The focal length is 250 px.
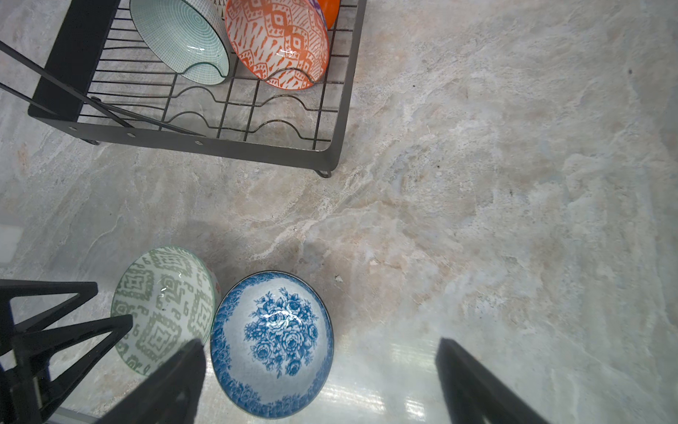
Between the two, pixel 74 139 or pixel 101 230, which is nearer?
pixel 101 230

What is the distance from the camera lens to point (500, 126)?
294 mm

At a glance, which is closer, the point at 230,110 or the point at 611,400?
the point at 611,400

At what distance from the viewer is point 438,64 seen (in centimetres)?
31.7

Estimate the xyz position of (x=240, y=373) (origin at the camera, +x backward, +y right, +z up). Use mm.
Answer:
(-233, -97, -148)

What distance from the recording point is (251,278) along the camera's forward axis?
232 millimetres

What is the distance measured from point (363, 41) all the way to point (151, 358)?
0.44 metres

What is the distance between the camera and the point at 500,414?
6.6 centimetres

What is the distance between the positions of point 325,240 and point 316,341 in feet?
0.33

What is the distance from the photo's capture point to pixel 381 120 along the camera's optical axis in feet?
1.02

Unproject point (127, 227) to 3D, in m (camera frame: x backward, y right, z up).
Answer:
(-0.317, -0.292, -0.020)

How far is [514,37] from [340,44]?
0.21m

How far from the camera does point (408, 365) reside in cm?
25.5

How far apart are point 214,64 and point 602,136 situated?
462mm

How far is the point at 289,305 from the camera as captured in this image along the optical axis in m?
0.27

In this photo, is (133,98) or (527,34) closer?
(527,34)

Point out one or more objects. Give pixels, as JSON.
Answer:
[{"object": "dish rack", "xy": [255, 151]}]

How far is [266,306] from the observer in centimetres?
26.5
